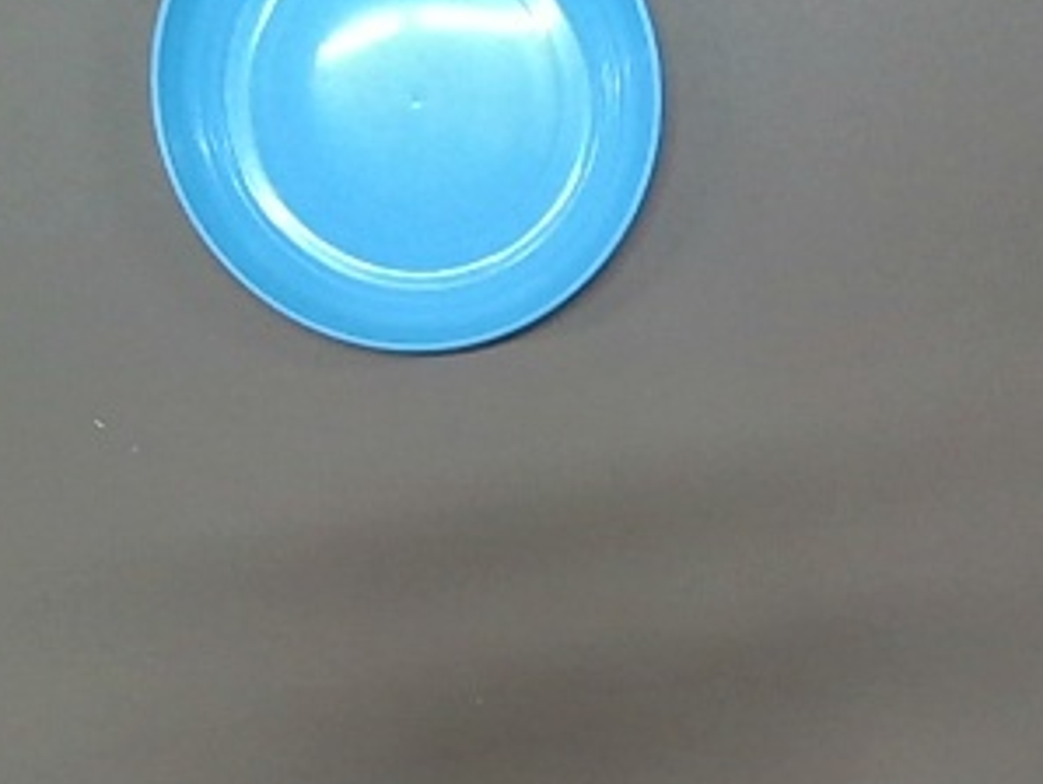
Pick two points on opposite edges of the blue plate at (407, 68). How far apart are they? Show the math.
True span ≈ 19.6 cm
Opposite edges: (155, 87), (659, 87)
Apparent span = 659 - 155 = 504 px
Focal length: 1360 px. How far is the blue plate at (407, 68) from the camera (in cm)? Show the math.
Distance = focal length * true span / apparent span = 1360 * 19.6 / 504 = 52.9 cm
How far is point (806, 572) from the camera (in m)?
0.601
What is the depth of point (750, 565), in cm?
59.9
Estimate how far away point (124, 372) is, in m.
0.567
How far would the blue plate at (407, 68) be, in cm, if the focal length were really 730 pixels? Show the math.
Distance = focal length * true span / apparent span = 730 * 19.6 / 504 = 28.4 cm
